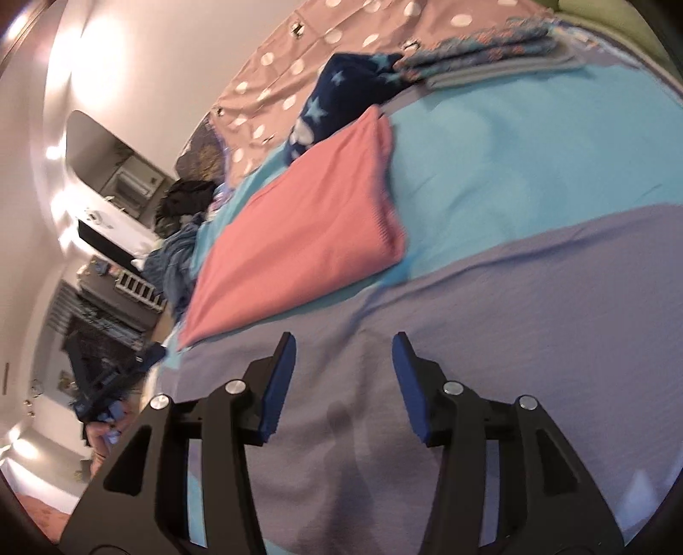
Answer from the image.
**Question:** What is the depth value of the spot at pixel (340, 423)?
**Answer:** Roughly 12.9 cm.

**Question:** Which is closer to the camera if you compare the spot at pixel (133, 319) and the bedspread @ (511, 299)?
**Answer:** The bedspread @ (511, 299).

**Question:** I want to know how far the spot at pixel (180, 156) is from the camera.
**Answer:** Roughly 130.3 cm.

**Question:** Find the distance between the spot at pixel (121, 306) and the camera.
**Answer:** Roughly 321.0 cm.

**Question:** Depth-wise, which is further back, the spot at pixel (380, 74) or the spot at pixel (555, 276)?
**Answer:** The spot at pixel (380, 74).

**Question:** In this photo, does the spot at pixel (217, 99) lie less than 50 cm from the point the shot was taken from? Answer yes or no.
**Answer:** No.

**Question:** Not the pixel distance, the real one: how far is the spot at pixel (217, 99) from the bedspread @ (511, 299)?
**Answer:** Roughly 156.6 cm.

